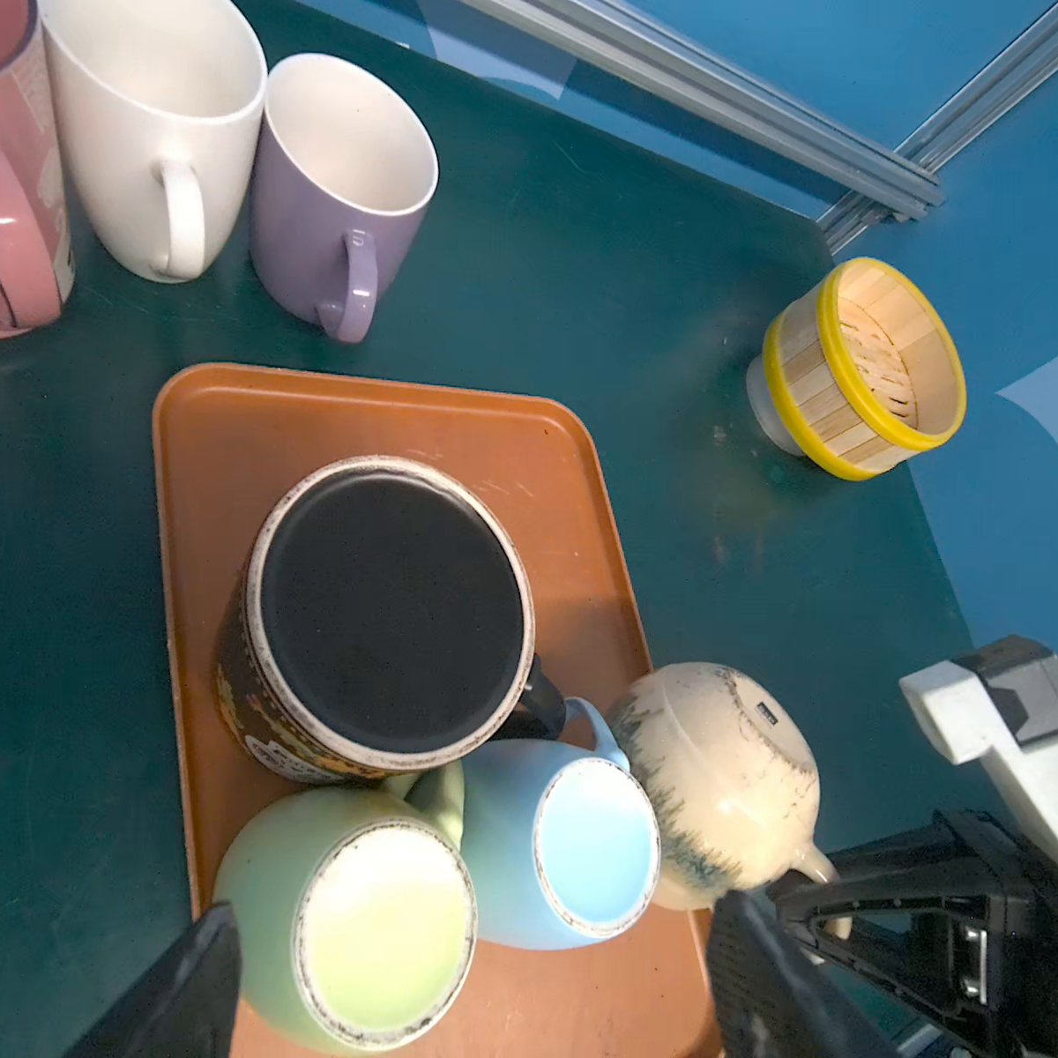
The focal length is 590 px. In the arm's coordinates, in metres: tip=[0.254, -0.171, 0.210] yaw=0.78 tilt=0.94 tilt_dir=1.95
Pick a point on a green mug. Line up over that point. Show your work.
Green mug: pixel (363, 915)
Spot straight below the gripper: (315, 869)
Error right in the picture ≈ 0.013 m
Error up in the picture ≈ -0.012 m
Picture right, in the arm's axes = (cos(yaw), sin(yaw)) = (cos(0.78), sin(0.78)) = (0.711, 0.703)
Picture up, in the arm's axes = (-sin(yaw), cos(yaw)) = (-0.703, 0.711)
Move = error right · picture right + error up · picture up = 0.013 · (0.711, 0.703) + (-0.012) · (-0.703, 0.711) = (0.018, 0.001) m
Goal = tip + move = (0.254, -0.171) + (0.018, 0.001) = (0.272, -0.170) m
Length of the move = √(0.018² + 0.001²) = 0.018 m
Lined up before the move (within 0.02 m)? 0.018 < 0.02, so yes
